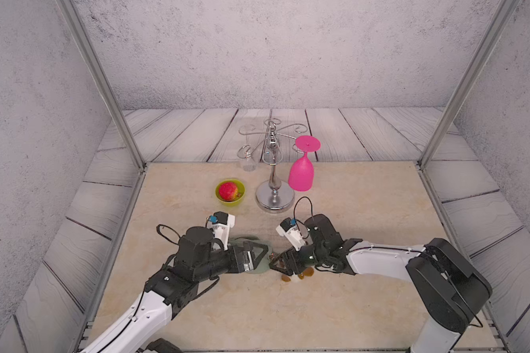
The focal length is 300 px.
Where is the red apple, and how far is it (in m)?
(227, 190), 1.068 m
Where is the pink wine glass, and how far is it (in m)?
(301, 174), 0.951 m
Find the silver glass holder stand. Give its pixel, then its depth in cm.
(274, 196), 111.3 cm
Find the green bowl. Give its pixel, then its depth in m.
(241, 188), 1.099 m
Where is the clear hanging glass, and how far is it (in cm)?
(248, 161), 106.3 cm
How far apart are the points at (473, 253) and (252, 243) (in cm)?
77.6
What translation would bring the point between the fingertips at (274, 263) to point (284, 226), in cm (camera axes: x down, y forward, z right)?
-11.6, -4.8, 2.7
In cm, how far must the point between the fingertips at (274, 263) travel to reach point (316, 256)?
15.4
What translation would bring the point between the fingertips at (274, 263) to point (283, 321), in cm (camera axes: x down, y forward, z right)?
15.2, -4.7, 2.4
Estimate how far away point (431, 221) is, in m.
1.061
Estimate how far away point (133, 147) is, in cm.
118.5
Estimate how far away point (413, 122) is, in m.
1.132
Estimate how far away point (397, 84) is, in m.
1.010
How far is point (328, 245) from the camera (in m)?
0.737
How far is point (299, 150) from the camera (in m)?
0.855
